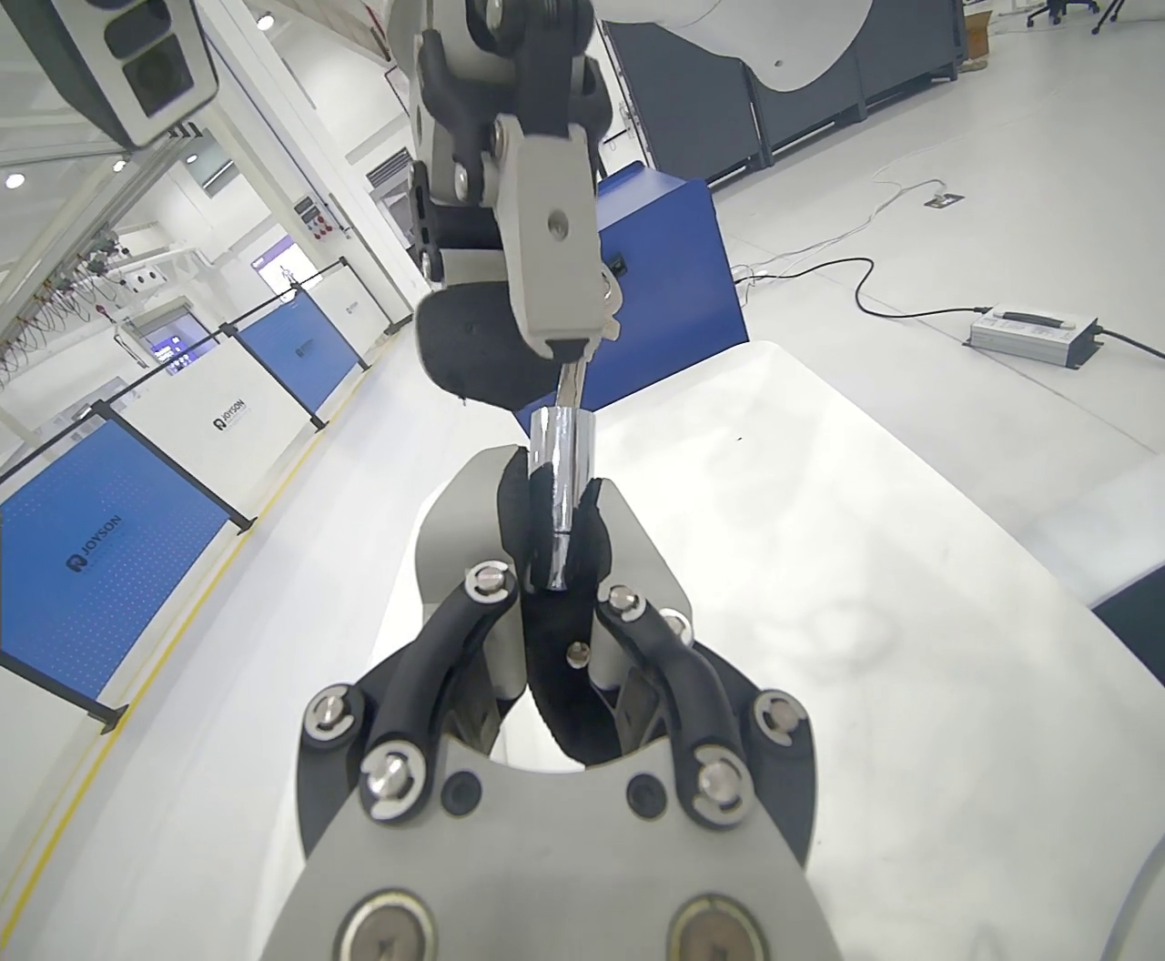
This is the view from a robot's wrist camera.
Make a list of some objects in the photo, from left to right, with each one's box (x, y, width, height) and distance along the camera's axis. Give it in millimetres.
- white partition panel: [124, 339, 185, 172]; 3267 mm
- blue partition panel: [239, 292, 120, 119]; 4338 mm
- white partition panel: [309, 268, 81, 89]; 5343 mm
- blue box: [582, 163, 166, 247]; 644 mm
- dark gray cabinet: [606, 0, 359, 181]; 3227 mm

